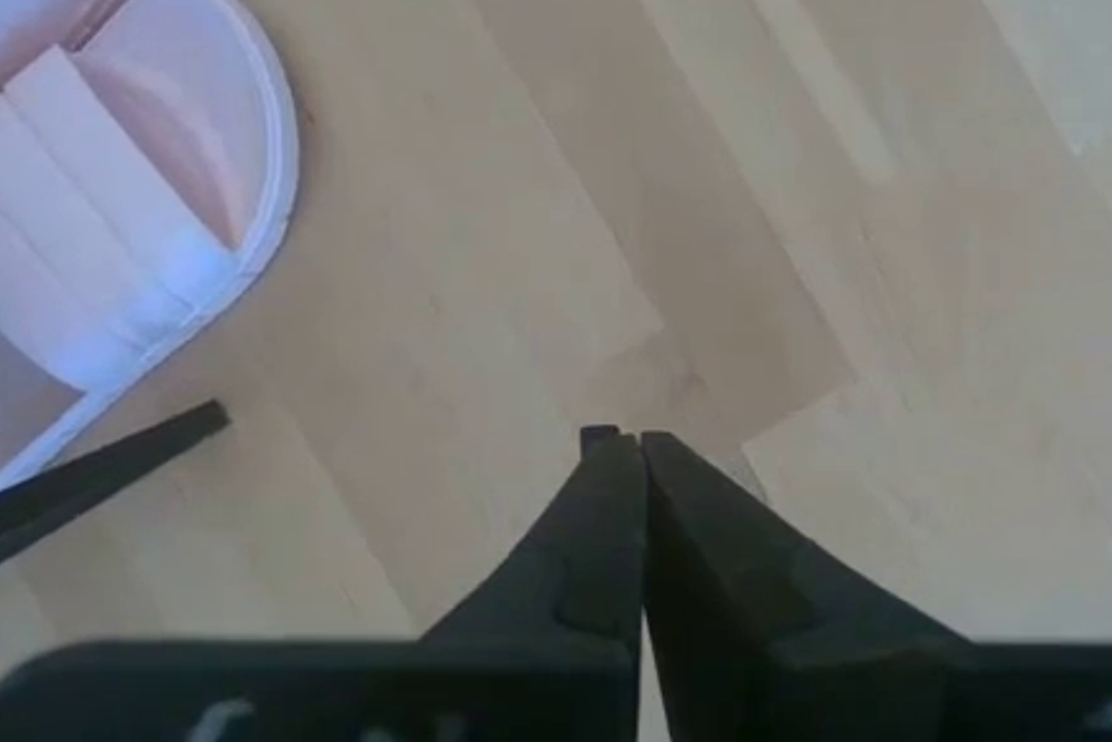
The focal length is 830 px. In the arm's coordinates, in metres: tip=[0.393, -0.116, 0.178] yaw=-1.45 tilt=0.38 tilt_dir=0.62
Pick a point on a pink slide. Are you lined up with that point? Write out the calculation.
Pink slide: pixel (98, 188)
Where the gripper would land: (695, 375)
Gap right in the image ≈ -0.195 m
Gap up in the image ≈ 0.064 m
Image right, in the arm's axes = (cos(yaw), sin(yaw)) = (cos(-1.45), sin(-1.45)) = (0.121, -0.993)
Image up, in the arm's axes = (-sin(yaw), cos(yaw)) = (0.993, 0.121)
Move = gap right × image right + gap up × image up = -0.195 × (0.121, -0.993) + 0.064 × (0.993, 0.121) = (0.040, 0.201) m
Goal = tip + move = (0.393, -0.116) + (0.040, 0.201) = (0.433, 0.085) m
Length of the move = √(0.040² + 0.201²) = 0.205 m
Lined up (within 0.02 m)? 0.205 ≥ 0.02, so no
